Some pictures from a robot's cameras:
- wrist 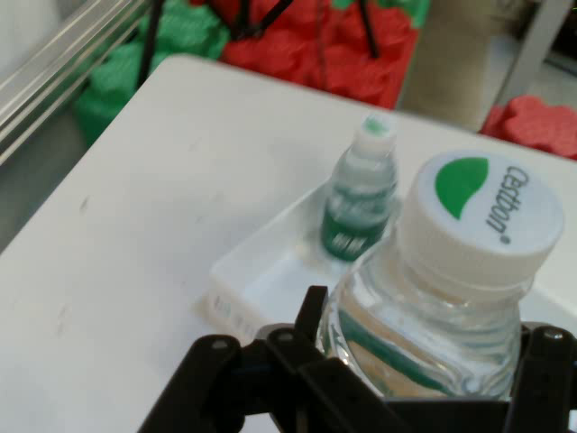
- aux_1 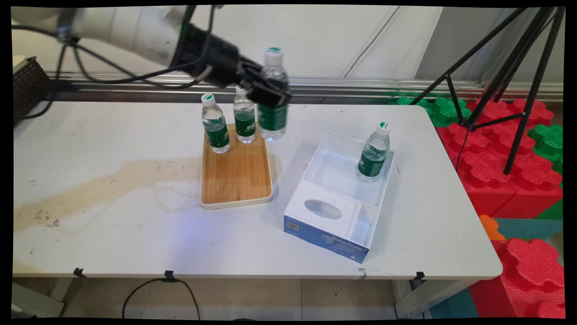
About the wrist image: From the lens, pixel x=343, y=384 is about 0.11 m away.
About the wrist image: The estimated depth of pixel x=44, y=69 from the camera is 0.71 m.
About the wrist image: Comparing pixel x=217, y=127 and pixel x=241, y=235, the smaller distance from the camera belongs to pixel x=241, y=235.
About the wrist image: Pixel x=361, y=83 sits 0.86 m from the camera.
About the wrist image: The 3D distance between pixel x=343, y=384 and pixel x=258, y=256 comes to 0.40 m.
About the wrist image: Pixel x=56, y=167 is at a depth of 0.83 m.
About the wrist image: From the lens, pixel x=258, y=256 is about 0.51 m away.
